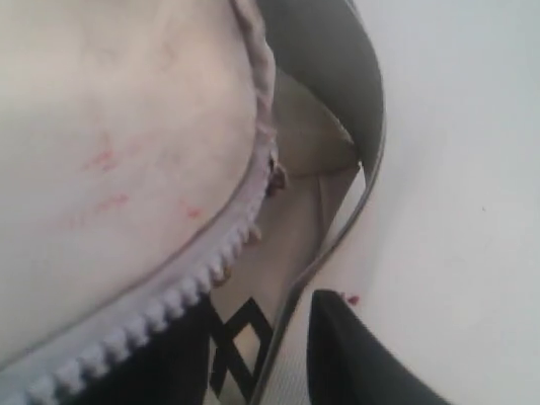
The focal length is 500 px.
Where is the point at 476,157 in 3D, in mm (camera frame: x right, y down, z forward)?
(96, -21, 235)

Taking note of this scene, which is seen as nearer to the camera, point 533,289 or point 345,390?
point 345,390

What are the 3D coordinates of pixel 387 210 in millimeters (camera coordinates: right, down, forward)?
(51, 3, 220)

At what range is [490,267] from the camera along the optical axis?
8.91 inches

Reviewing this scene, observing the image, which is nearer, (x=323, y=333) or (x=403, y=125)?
(x=323, y=333)

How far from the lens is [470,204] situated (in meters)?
0.23

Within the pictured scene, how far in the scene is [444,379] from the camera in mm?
211

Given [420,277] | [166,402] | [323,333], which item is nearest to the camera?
[166,402]

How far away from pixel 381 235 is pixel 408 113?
0.06 meters

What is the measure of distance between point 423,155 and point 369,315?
77 mm

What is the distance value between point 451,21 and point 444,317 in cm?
14.2

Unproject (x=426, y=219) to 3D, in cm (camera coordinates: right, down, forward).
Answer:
(6.9, 0.7, 22.3)

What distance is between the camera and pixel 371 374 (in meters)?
0.08

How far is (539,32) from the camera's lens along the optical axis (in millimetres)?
259

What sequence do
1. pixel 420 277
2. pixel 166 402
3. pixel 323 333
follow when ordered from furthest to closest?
pixel 420 277, pixel 323 333, pixel 166 402

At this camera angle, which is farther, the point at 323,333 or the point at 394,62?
the point at 394,62

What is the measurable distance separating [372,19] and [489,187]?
9.6 centimetres

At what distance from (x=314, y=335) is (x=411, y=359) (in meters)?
0.12

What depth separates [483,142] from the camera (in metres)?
0.24

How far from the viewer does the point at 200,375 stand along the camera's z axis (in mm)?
100

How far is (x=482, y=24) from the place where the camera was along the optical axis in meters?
0.25

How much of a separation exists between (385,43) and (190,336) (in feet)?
0.62

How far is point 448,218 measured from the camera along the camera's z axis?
0.740 ft
